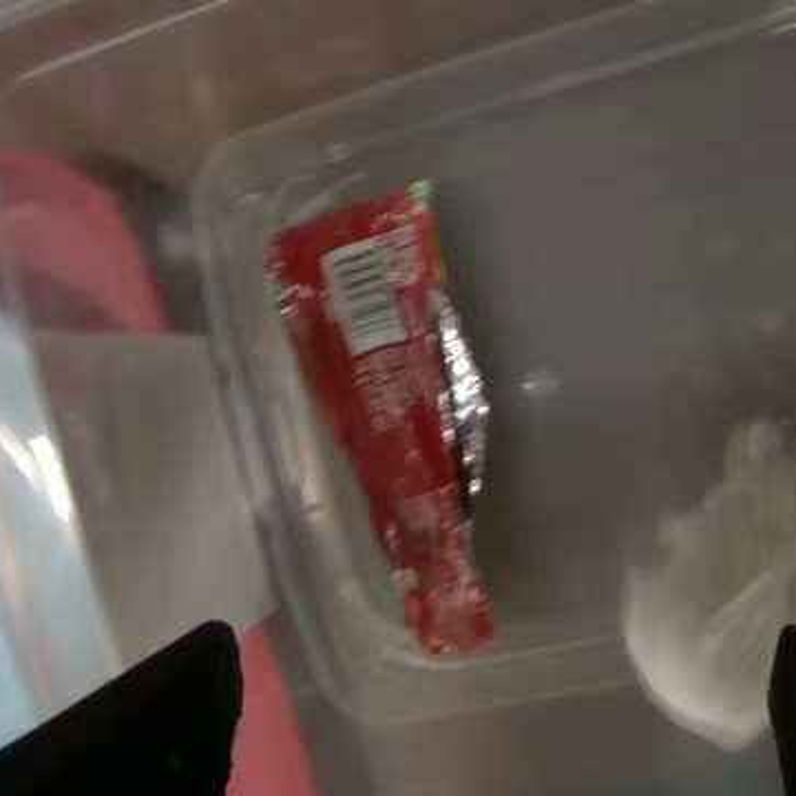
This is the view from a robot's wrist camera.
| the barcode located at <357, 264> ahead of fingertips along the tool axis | 13.7 cm |
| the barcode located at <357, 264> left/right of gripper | Left |
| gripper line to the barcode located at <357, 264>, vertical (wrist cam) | Up 1.8 cm |
